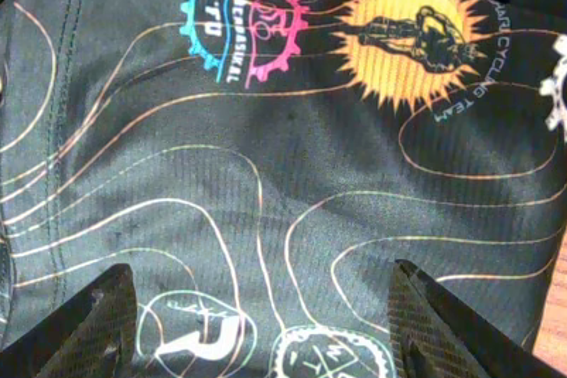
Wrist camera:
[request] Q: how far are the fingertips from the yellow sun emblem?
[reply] Approximately 77 mm.
